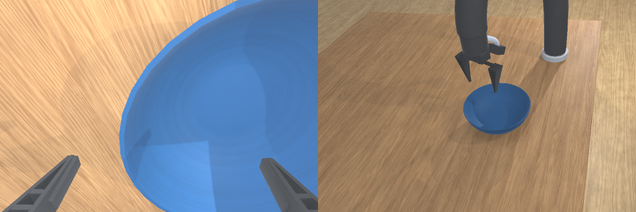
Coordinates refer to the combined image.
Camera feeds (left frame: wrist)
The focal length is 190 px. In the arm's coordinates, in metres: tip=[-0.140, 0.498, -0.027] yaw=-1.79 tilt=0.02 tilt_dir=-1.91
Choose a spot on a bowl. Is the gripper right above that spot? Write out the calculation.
Bowl: at (249, 107)
Spot straight below the gripper: (168, 93)
Error right in the picture ≈ 0.077 m
Error up in the picture ≈ -0.023 m
Picture right, in the arm's axes = (cos(yaw), sin(yaw)) = (cos(-1.79), sin(-1.79)) = (-0.217, -0.976)
Picture up, in the arm's axes = (-sin(yaw), cos(yaw)) = (0.976, -0.217)
Move = error right · picture right + error up · picture up = 0.077 · (-0.217, -0.976) + (-0.023) · (0.976, -0.217) = (-0.039, -0.070) m
Goal = tip + move = (-0.140, 0.498) + (-0.039, -0.070) = (-0.179, 0.428) m
Distance to move = √((-0.039)² + (-0.070)²) = 0.080 m
Lined up (within 0.02 m)? 0.080 ≥ 0.02, so no
